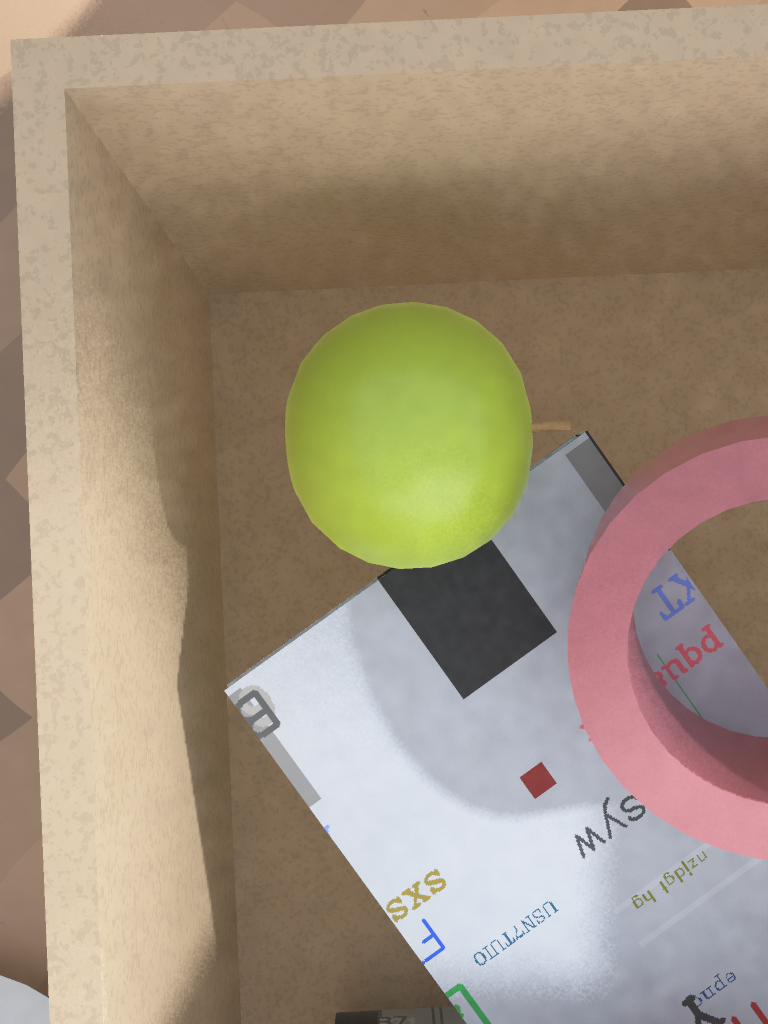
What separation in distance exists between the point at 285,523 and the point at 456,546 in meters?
0.166

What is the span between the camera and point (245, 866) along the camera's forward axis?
47.3 centimetres

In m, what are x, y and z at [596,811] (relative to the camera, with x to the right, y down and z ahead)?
(0.061, 0.086, 0.360)

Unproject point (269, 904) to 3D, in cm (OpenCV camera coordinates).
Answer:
(-4.3, 14.8, 47.3)

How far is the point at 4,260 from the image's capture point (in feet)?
1.582

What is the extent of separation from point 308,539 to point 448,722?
138 mm

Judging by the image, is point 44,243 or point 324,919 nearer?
point 44,243

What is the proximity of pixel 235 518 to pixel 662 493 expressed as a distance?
0.217 m

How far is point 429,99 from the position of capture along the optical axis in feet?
0.914

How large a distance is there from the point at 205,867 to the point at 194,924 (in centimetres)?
2.8

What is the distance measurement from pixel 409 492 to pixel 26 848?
260 millimetres

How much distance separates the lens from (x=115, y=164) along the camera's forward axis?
0.311 m

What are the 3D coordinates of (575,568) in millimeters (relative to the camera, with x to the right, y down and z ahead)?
(55, 16, 357)

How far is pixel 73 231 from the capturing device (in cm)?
26.4

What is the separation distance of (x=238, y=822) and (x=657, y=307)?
253 millimetres

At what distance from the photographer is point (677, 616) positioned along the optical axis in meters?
0.359

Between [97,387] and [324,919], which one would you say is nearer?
[97,387]

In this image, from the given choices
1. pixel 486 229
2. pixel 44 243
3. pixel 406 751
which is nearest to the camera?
pixel 44 243

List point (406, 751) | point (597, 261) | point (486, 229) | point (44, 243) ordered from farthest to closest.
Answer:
1. point (597, 261)
2. point (486, 229)
3. point (406, 751)
4. point (44, 243)

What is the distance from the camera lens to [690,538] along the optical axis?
0.477m

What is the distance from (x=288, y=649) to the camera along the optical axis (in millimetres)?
354

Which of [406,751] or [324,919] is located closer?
[406,751]

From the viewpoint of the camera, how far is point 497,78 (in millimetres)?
268
